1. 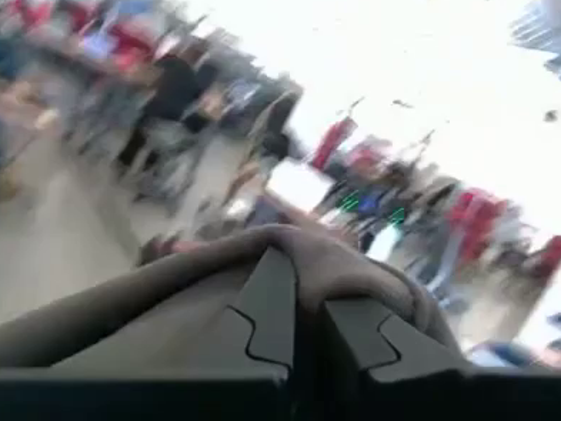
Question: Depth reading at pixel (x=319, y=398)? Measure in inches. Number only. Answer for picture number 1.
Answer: 3.1

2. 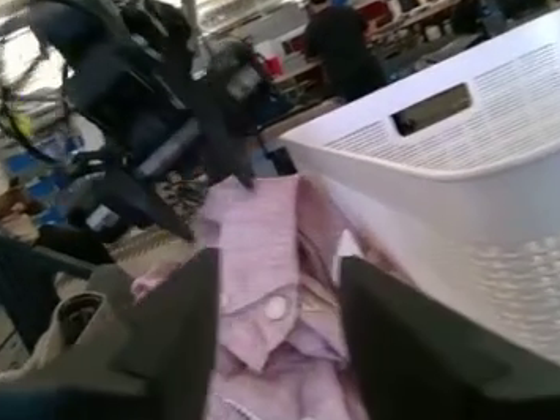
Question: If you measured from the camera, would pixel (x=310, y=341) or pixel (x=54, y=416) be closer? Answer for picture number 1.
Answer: pixel (x=54, y=416)

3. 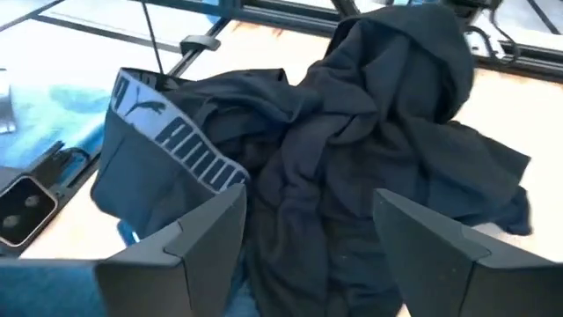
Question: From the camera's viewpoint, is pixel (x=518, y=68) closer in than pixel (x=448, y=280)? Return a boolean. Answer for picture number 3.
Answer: false

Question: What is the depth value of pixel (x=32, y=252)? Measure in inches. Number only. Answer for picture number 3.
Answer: 9.0

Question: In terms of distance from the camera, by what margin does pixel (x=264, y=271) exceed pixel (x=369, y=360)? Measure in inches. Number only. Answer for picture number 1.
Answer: 1.2

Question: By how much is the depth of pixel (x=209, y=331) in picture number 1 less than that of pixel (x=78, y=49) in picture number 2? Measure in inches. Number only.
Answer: 10.6

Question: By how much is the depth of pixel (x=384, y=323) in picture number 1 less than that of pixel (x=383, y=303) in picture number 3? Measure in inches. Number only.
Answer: 4.8

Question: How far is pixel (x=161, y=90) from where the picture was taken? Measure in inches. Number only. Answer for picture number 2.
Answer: 14.0

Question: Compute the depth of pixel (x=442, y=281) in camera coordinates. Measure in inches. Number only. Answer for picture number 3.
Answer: 2.7

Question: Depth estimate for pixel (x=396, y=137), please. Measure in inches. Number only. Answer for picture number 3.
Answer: 8.5

